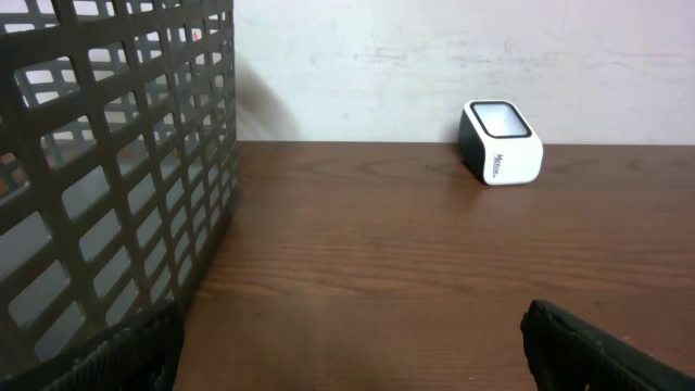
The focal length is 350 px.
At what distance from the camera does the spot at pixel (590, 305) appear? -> Approximately 32.1 cm.
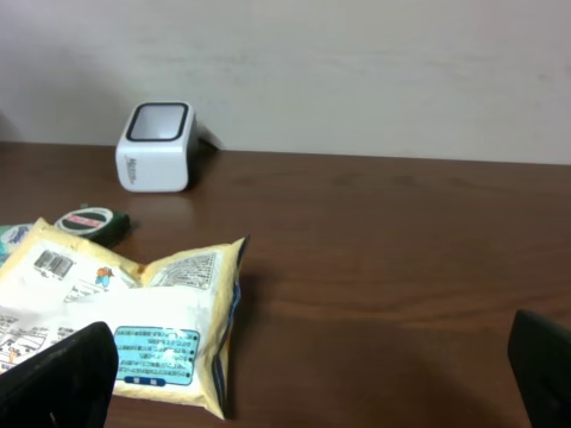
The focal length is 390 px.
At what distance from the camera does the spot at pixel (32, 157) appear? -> Approximately 61.9 cm.
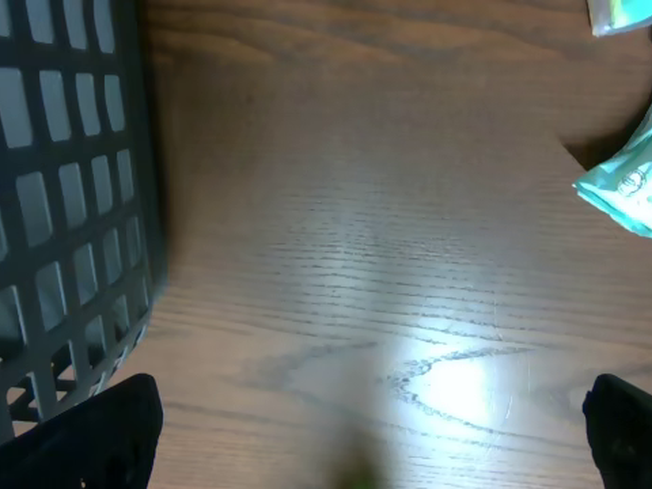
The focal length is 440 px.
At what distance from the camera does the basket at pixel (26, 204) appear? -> Approximately 17.1 cm.
